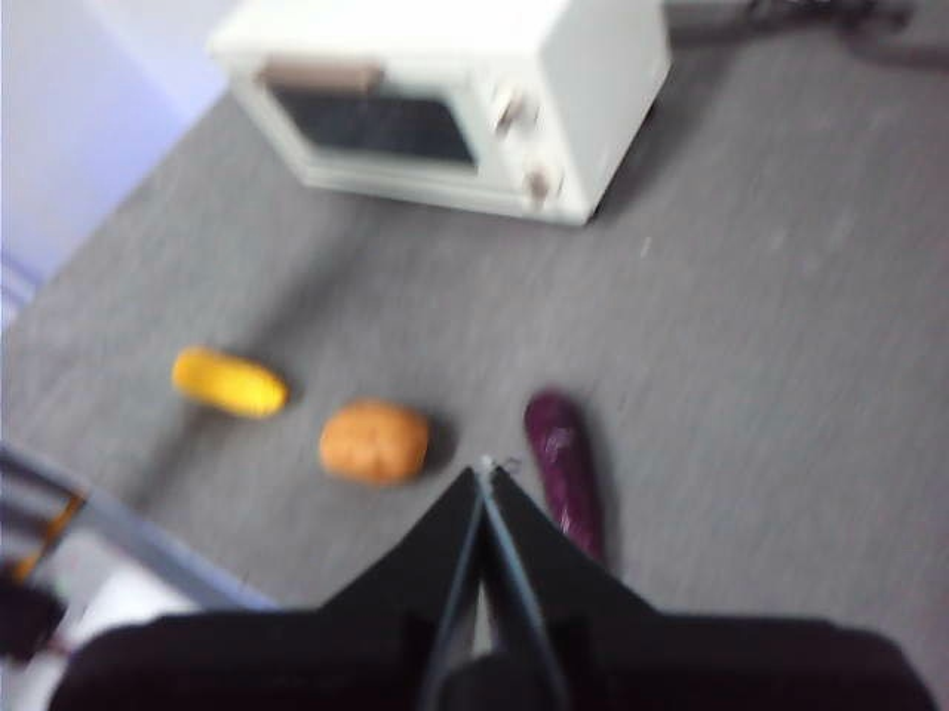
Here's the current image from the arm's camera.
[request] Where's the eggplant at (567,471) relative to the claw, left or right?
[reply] Right, that's it.
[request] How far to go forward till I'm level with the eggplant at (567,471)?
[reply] Close to 28.3 centimetres.
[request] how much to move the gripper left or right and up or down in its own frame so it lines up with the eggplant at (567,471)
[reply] The gripper should go 5.6 centimetres right and 17.0 centimetres down.
